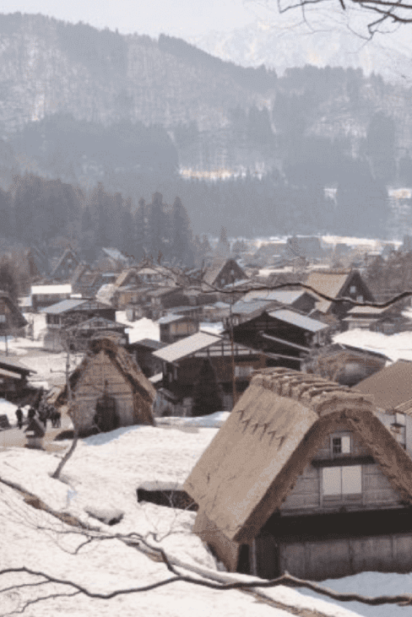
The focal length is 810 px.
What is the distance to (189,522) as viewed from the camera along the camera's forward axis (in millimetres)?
19296

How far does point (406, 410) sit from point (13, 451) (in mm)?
12934

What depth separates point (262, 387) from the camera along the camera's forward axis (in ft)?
63.5

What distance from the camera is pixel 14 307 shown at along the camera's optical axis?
2854 inches

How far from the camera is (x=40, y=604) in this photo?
13.4 m

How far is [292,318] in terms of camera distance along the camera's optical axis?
41574mm

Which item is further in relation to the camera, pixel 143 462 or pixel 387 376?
pixel 387 376

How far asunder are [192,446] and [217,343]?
30.8 feet

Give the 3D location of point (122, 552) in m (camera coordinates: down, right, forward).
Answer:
(5.00, -1.70, 16.51)

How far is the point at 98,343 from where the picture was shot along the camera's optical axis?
3165cm

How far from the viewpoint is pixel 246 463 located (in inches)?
686

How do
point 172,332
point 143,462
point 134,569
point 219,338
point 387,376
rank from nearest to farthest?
point 134,569 < point 143,462 < point 387,376 < point 219,338 < point 172,332

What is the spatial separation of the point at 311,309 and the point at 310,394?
57747 millimetres

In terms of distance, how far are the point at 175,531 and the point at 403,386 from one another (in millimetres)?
14369

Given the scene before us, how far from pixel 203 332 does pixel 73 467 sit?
50.9 ft

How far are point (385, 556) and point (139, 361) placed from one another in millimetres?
32610

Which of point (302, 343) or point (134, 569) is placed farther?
point (302, 343)

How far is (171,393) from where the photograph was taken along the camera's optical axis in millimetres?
37346

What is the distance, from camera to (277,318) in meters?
40.6

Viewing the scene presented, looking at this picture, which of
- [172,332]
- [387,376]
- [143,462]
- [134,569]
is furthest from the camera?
[172,332]

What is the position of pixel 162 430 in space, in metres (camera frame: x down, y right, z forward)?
(4.76, -1.70, 31.56)

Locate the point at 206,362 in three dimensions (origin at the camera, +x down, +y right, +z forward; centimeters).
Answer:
(245, 2, 3653)

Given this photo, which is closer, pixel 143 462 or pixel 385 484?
pixel 385 484
